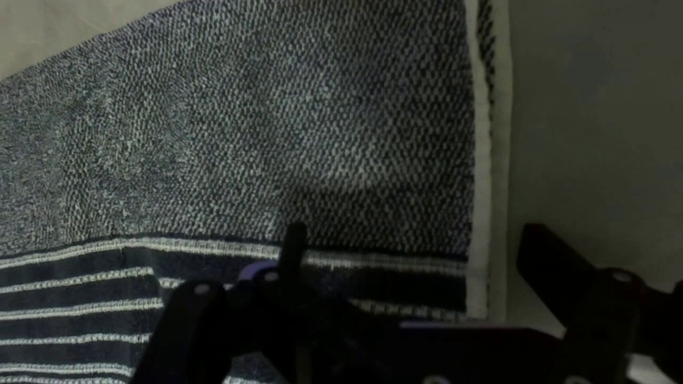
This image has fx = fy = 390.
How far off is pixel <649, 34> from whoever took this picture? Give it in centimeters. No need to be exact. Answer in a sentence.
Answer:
From where the picture was taken, pixel <649, 34> is about 15 cm away.
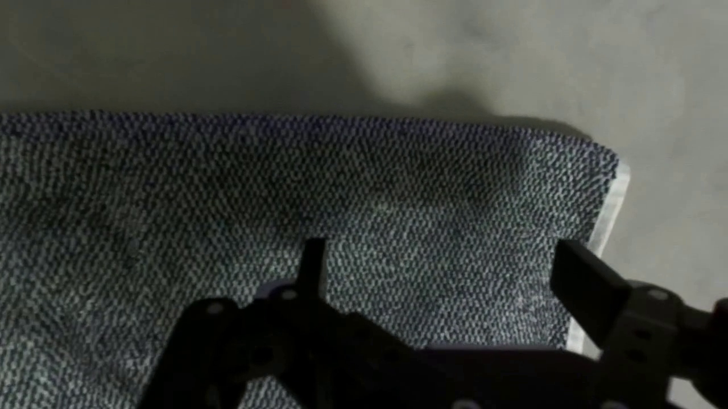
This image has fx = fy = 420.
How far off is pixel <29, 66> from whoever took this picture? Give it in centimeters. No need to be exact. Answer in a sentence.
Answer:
From where the picture was taken, pixel <29, 66> is about 17 cm away.
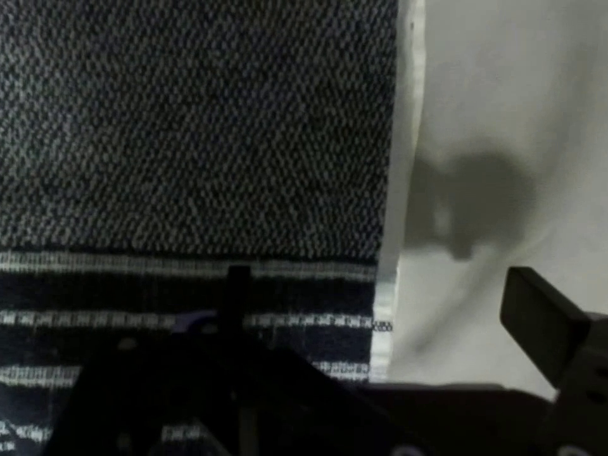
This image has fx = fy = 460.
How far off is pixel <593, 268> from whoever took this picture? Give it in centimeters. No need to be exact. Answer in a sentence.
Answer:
From where the picture was taken, pixel <593, 268> is about 21 cm away.
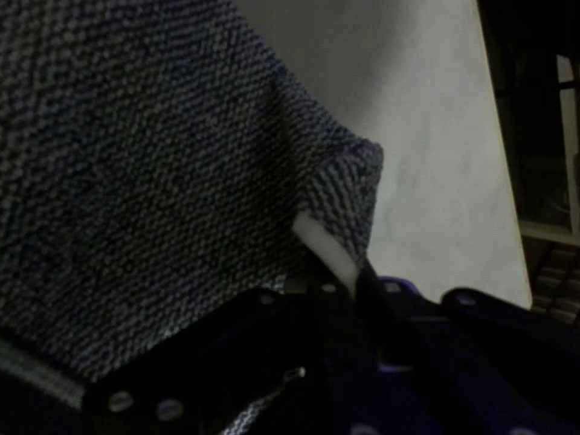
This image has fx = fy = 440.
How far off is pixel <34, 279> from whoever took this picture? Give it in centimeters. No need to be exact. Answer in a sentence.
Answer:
From where the picture was taken, pixel <34, 279> is about 12 cm away.
